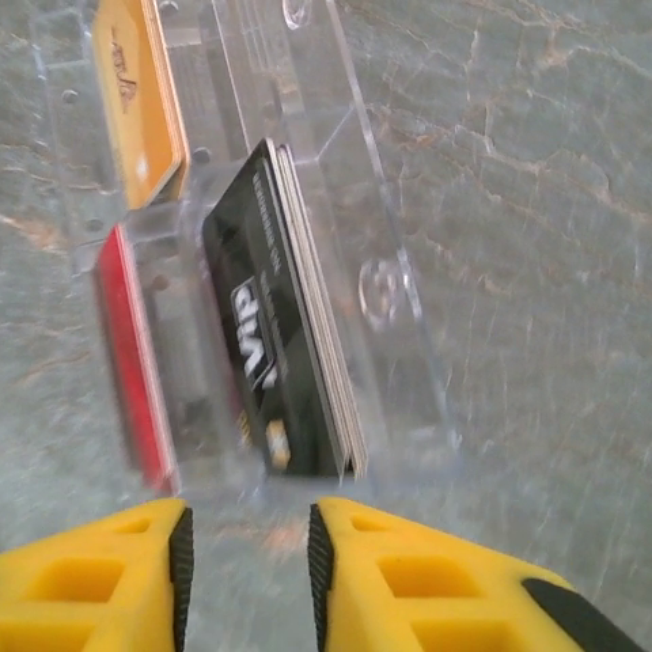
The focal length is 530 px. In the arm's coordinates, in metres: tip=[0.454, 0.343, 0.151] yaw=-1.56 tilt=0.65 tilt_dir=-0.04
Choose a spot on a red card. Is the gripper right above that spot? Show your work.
Red card: at (137, 367)
Where the gripper would land: (239, 467)
Error right in the image: about -0.035 m
Error up in the image: about 0.035 m
Image right, in the arm's axes = (cos(yaw), sin(yaw)) = (cos(-1.56), sin(-1.56)) = (0.011, -1.000)
Image up, in the arm's axes = (-sin(yaw), cos(yaw)) = (1.000, 0.011)
Move = error right * image right + error up * image up = -0.035 * (0.011, -1.000) + 0.035 * (1.000, 0.011) = (0.035, 0.035) m
Target = tip + move = (0.454, 0.343) + (0.035, 0.035) = (0.489, 0.378) m
Distance to move = sqrt(0.035^2 + 0.035^2) = 0.049 m
Lined up (within 0.02 m)? 0.049 >= 0.02, so no
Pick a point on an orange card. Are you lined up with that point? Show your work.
Orange card: at (141, 95)
Where the gripper would land: (239, 467)
Error right in the image: about -0.035 m
Error up in the image: about 0.127 m
Image right, in the arm's axes = (cos(yaw), sin(yaw)) = (cos(-1.56), sin(-1.56)) = (0.011, -1.000)
Image up, in the arm's axes = (-sin(yaw), cos(yaw)) = (1.000, 0.011)
Move = error right * image right + error up * image up = -0.035 * (0.011, -1.000) + 0.127 * (1.000, 0.011) = (0.127, 0.036) m
Target = tip + move = (0.454, 0.343) + (0.127, 0.036) = (0.581, 0.379) m
Distance to move = sqrt(0.127^2 + 0.036^2) = 0.132 m
Lined up (within 0.02 m)? 0.132 >= 0.02, so no
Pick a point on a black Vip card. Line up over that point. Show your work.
Black Vip card: at (264, 340)
Where the gripper would land: (239, 467)
Error right in the image: about 0.005 m
Error up in the image: about 0.041 m
Image right, in the arm's axes = (cos(yaw), sin(yaw)) = (cos(-1.56), sin(-1.56)) = (0.011, -1.000)
Image up, in the arm's axes = (-sin(yaw), cos(yaw)) = (1.000, 0.011)
Move = error right * image right + error up * image up = 0.005 * (0.011, -1.000) + 0.041 * (1.000, 0.011) = (0.041, -0.005) m
Target = tip + move = (0.454, 0.343) + (0.041, -0.005) = (0.495, 0.338) m
Distance to move = sqrt(0.041^2 + (-0.005)^2) = 0.041 m
Already lined up (within 0.02 m)? 0.041 >= 0.02, so no
